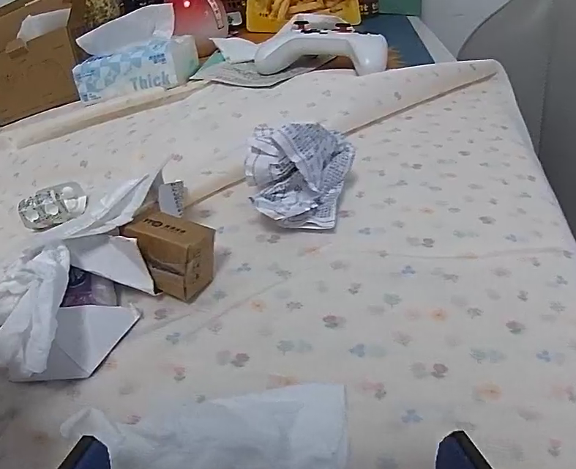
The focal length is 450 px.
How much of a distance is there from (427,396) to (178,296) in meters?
0.133

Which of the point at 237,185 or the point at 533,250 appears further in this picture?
the point at 237,185

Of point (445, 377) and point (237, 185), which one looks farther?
point (237, 185)

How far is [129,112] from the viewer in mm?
471

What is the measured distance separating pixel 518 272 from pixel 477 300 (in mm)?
36

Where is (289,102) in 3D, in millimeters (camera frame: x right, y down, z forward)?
(2, -114, 378)

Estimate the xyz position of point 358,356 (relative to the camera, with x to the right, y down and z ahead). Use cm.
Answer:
(3.2, 5.4, 19.4)

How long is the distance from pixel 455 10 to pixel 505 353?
2.870 ft

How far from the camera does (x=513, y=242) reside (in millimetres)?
245

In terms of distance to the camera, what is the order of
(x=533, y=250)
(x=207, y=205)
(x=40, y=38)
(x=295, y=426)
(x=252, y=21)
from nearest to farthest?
(x=295, y=426), (x=533, y=250), (x=207, y=205), (x=40, y=38), (x=252, y=21)

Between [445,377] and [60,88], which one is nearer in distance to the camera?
[445,377]

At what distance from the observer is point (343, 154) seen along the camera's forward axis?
0.281 metres

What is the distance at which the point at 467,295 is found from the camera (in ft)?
0.709

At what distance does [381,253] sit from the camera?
24.7 cm

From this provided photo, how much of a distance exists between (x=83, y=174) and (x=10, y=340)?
213 millimetres

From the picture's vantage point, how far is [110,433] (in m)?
0.122

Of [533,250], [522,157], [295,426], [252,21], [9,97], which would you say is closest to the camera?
[295,426]

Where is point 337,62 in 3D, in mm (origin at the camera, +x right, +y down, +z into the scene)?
(62, -214, 527)

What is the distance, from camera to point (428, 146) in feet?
1.118

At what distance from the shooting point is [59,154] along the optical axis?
417mm

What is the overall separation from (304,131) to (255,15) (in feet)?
1.865

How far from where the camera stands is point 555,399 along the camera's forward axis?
0.163 meters

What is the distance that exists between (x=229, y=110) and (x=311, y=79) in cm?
10.5
